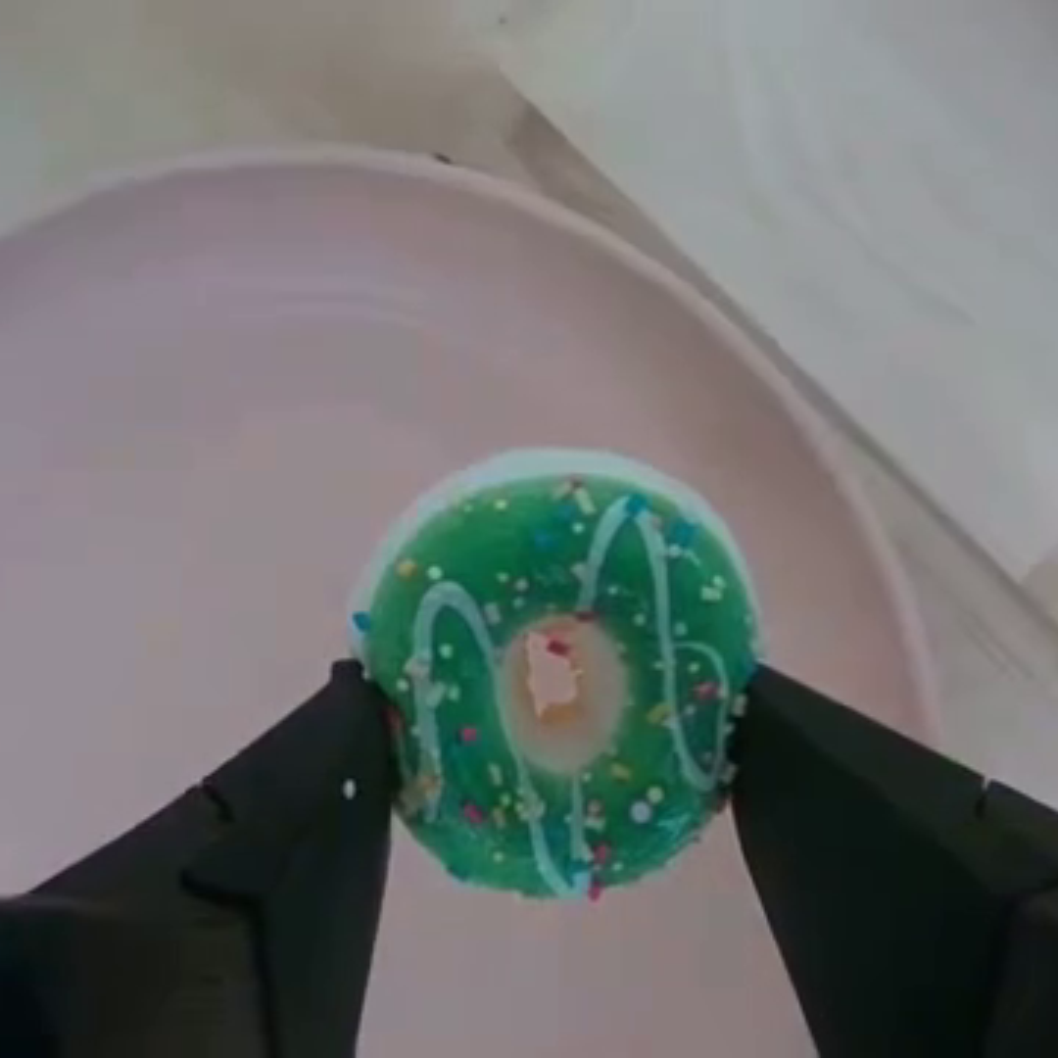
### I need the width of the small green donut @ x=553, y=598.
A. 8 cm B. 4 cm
B

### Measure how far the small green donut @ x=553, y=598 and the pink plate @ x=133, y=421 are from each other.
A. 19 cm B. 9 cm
B

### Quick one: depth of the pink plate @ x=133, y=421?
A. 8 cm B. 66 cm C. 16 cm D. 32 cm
C

